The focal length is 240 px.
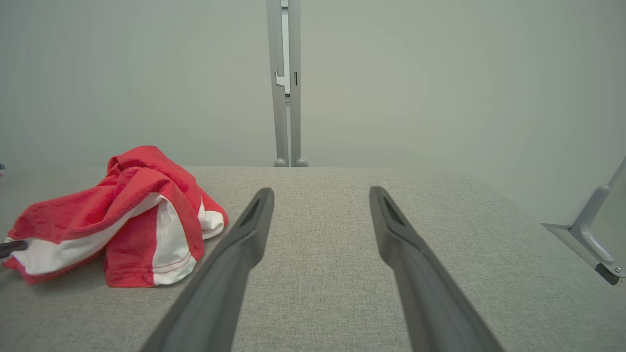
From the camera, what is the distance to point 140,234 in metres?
0.22

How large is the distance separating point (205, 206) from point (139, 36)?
0.61 meters

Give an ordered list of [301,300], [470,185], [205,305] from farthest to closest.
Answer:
[470,185] > [301,300] > [205,305]

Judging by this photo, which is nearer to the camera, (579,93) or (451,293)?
(451,293)

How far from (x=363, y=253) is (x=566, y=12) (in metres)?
0.86

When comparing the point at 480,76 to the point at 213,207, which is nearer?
the point at 213,207

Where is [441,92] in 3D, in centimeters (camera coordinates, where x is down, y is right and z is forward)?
(-24.2, 37.2, 69.2)

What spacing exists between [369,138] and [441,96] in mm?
235

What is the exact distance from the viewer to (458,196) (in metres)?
0.39

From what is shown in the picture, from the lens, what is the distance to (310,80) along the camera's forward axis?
68.4cm

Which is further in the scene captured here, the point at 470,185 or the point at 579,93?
the point at 579,93

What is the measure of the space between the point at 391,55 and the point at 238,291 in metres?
0.72

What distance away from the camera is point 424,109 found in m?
0.72

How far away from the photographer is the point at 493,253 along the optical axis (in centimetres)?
27.6

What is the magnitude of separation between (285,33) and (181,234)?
59.5 centimetres

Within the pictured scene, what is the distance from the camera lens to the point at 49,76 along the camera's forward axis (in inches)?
25.26

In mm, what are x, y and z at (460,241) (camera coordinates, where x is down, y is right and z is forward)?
(80, 180, 292)

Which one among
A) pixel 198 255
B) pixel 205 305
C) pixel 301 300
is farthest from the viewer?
pixel 198 255

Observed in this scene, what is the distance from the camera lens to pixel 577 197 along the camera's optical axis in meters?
0.85

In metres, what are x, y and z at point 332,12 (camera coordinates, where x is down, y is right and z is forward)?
(-0.415, 0.051, 0.606)

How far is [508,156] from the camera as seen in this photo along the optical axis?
78.3 centimetres

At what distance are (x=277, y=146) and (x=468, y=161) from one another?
632 millimetres

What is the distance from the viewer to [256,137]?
754 mm
